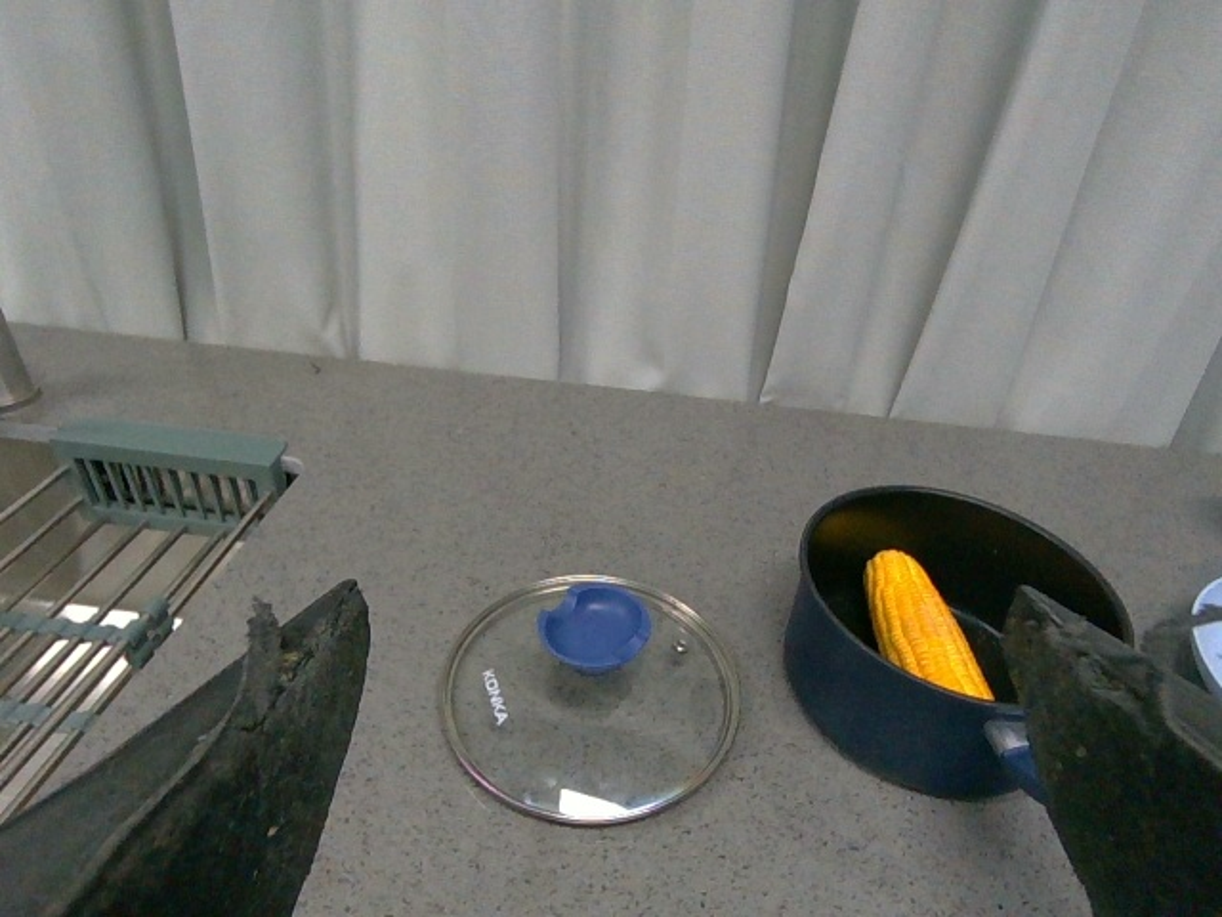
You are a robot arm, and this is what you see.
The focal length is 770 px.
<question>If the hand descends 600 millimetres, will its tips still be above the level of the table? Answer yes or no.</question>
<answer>no</answer>
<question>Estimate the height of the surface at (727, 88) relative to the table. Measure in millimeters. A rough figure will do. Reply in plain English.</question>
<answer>It's 275 millimetres up.</answer>
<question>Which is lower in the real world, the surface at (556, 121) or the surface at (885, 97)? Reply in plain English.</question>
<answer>The surface at (556, 121) is lower.</answer>
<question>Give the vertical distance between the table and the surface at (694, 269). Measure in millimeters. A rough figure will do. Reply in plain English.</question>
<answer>It's 129 millimetres up.</answer>
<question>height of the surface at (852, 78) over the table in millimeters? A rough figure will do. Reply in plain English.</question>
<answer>Its height is 289 millimetres.</answer>
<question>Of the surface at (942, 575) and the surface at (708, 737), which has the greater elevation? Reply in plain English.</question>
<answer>It's the surface at (942, 575).</answer>
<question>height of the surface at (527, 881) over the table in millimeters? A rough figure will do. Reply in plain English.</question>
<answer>It's 0 millimetres up.</answer>
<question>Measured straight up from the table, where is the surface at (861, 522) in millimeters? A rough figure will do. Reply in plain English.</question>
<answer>It's 65 millimetres up.</answer>
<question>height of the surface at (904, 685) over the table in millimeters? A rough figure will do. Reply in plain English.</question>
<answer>Its height is 77 millimetres.</answer>
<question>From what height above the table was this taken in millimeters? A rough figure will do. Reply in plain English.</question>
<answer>It's 351 millimetres up.</answer>
